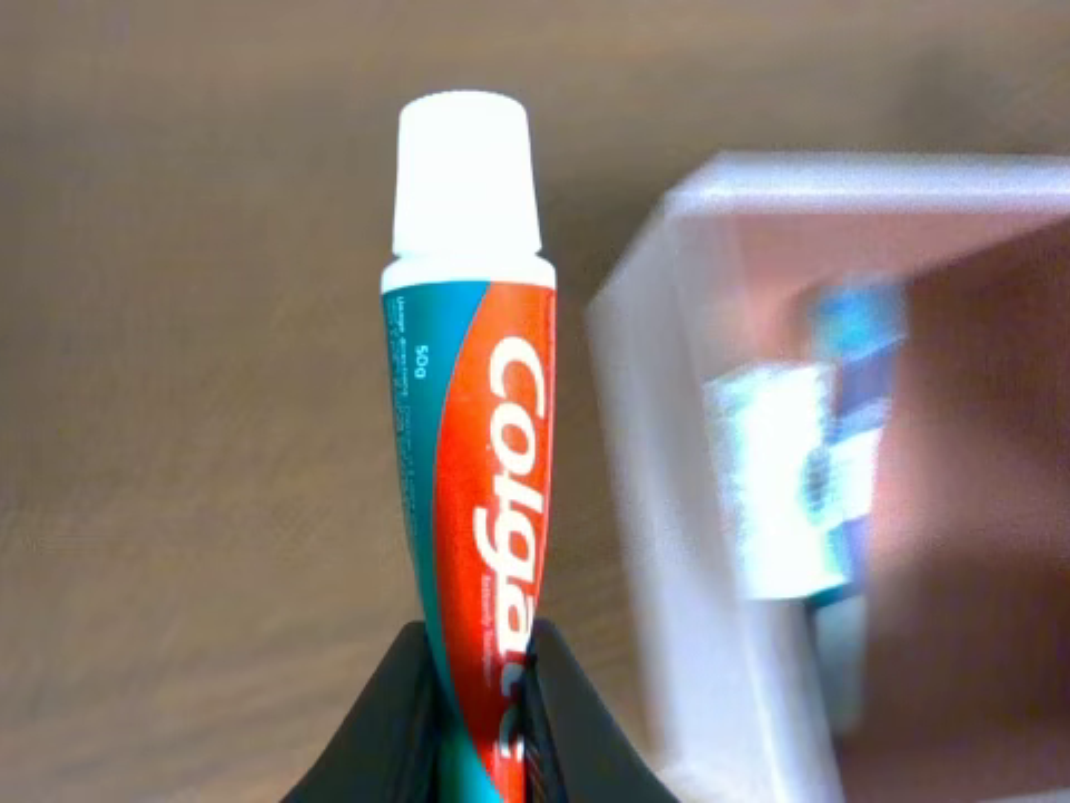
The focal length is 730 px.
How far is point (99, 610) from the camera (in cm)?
24.5
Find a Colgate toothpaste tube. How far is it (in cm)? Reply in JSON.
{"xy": [469, 282], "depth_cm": 7.6}
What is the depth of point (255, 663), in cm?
24.7
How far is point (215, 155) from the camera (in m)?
0.298
